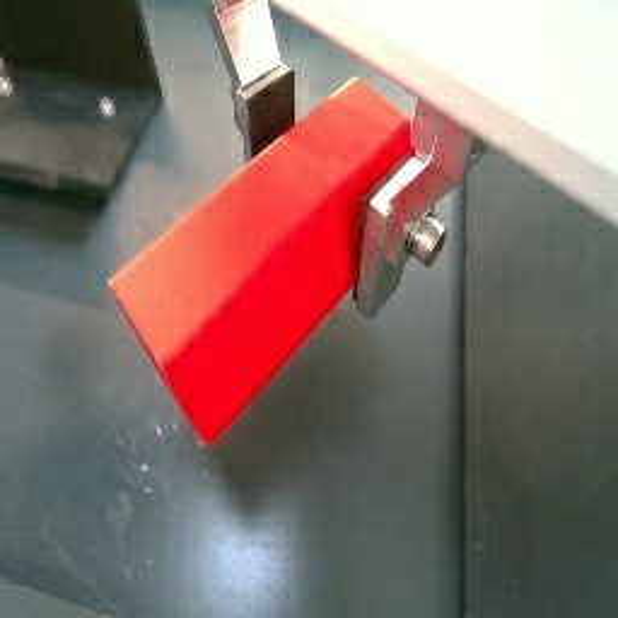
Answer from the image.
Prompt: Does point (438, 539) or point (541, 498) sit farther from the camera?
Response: Comparing point (541, 498) and point (438, 539), the more distant object is point (438, 539).

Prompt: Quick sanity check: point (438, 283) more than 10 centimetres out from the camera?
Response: yep

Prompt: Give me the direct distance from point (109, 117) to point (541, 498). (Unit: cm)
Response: The distance from point (109, 117) to point (541, 498) is 27.8 centimetres.

